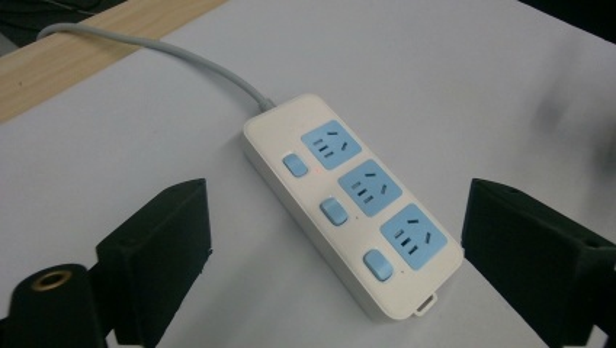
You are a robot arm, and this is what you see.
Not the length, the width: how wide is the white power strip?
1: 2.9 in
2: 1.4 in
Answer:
1: 2.9 in
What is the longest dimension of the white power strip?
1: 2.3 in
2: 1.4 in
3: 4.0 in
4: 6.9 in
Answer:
4: 6.9 in
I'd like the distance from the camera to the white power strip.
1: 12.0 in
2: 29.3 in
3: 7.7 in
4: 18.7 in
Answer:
3: 7.7 in
